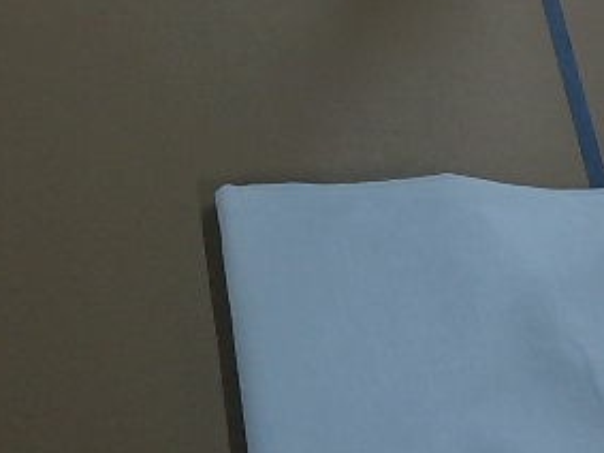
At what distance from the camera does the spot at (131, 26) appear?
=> Close to 0.400 m.
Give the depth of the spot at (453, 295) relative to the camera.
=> It's 0.396 m away.
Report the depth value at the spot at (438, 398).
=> Estimated at 0.378 m.
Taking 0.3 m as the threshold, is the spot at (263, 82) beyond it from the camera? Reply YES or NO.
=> YES
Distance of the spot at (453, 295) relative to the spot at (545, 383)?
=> I'd say 0.049 m.
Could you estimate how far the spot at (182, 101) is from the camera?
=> The spot at (182, 101) sits about 0.394 m away.
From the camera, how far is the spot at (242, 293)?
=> It's roughly 0.371 m from the lens.
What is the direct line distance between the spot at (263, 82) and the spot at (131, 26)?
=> approx 0.058 m
